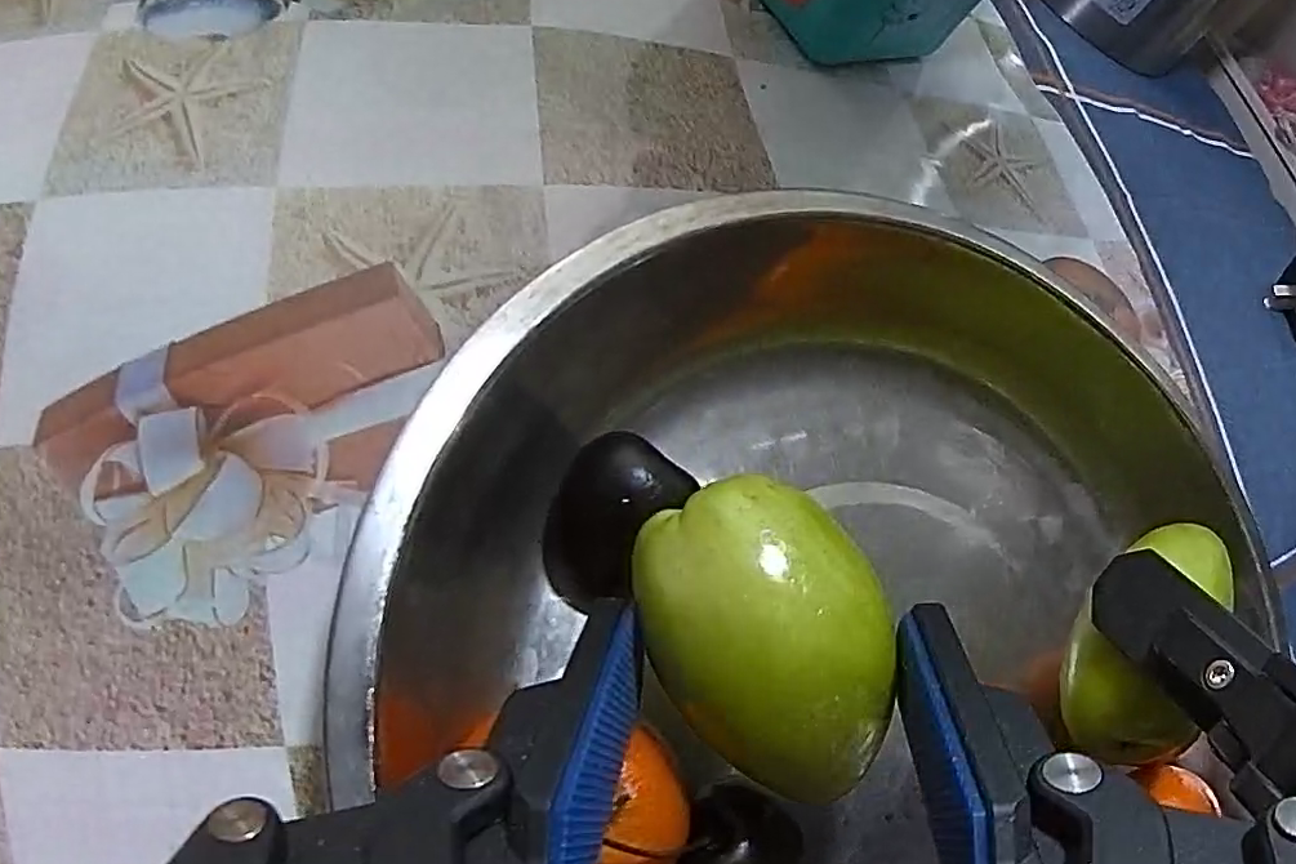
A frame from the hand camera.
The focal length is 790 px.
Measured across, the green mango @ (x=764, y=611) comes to 3.4 cm.
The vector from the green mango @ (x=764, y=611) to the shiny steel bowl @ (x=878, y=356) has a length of 10.7 cm.
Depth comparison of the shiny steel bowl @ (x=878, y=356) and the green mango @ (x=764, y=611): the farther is the shiny steel bowl.
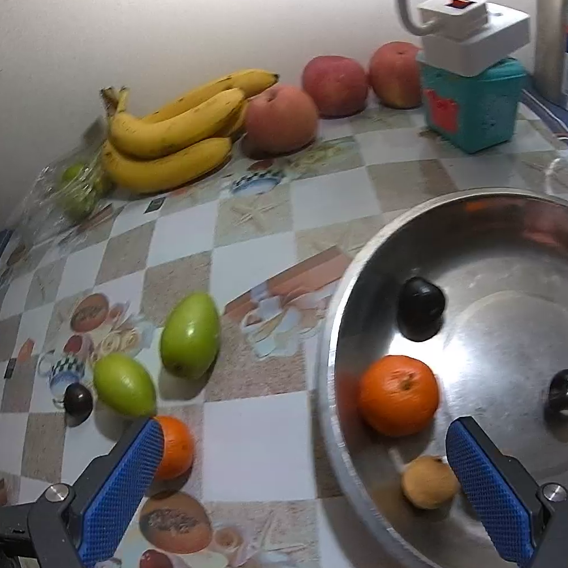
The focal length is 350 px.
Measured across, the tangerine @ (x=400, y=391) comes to 3.7 cm.
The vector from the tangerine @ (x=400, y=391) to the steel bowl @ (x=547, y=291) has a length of 12.9 cm.
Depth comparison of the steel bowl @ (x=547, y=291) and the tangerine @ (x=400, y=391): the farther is the steel bowl.
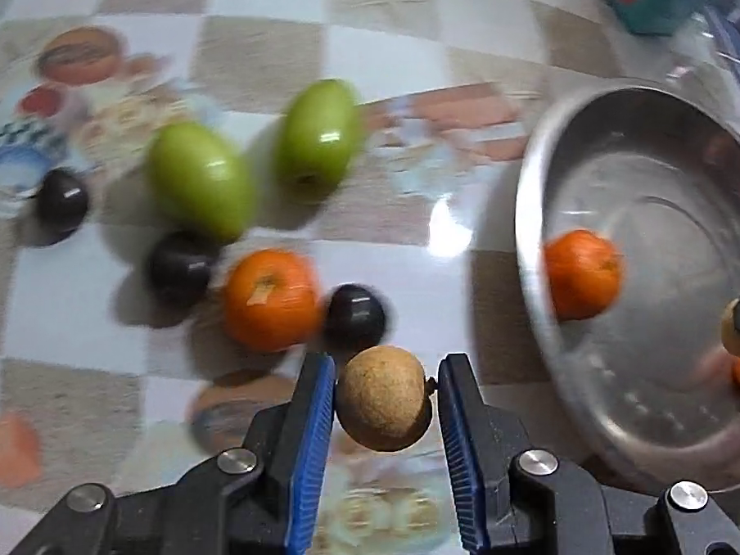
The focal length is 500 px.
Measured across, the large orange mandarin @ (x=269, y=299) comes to 3.4 cm.
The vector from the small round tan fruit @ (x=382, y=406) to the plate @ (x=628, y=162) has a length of 22.8 cm.
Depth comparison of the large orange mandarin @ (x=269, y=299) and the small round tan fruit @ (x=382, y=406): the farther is the large orange mandarin.
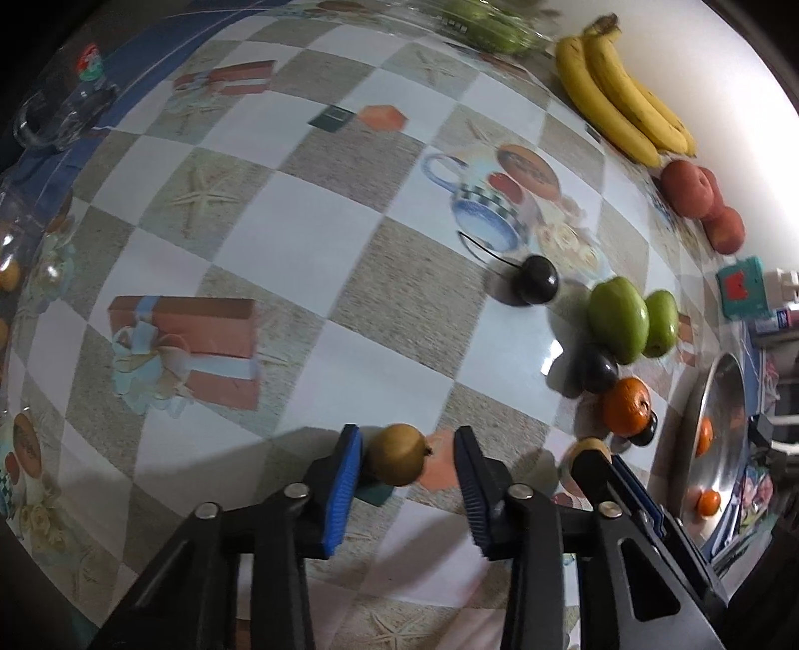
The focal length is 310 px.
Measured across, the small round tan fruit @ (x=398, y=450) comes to 2.2 cm.
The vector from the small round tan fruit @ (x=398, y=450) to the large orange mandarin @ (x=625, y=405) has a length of 13.6 cm.
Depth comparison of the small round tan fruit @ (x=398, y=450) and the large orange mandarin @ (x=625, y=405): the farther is the large orange mandarin.
